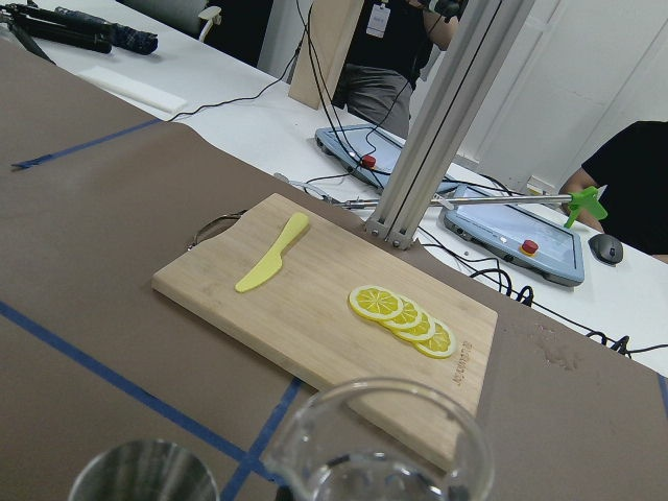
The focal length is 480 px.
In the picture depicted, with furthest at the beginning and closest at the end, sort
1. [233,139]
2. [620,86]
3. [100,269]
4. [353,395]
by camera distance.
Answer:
[620,86] > [233,139] > [100,269] > [353,395]

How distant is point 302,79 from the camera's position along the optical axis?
1.266m

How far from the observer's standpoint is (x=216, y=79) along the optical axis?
4.072 feet

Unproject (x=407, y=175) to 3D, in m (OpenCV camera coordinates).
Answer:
(0.092, -0.093, 0.611)

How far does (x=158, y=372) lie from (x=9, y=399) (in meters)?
0.104

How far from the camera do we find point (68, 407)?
14.00 inches

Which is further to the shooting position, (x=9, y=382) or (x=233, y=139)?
(x=233, y=139)

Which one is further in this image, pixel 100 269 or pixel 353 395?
pixel 100 269

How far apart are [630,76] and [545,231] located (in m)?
1.506

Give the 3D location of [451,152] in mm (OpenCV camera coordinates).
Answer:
(139, -115, 580)

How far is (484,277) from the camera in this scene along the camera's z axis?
0.856 metres

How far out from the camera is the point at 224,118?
1.072 metres

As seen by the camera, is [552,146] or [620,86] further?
[552,146]

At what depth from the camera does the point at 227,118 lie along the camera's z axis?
1074mm

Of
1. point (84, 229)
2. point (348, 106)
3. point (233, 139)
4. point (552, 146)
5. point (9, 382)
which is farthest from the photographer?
point (552, 146)

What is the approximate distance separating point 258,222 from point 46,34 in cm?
86.6

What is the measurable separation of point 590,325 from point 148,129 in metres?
0.822

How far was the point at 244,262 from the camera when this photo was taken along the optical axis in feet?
1.700

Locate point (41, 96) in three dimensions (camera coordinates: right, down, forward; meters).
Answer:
(-0.422, -0.219, 0.690)

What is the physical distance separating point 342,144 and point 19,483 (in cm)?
89.6

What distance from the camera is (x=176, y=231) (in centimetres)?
55.2

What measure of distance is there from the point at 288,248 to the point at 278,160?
47.8 centimetres

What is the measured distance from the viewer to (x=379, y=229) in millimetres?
659
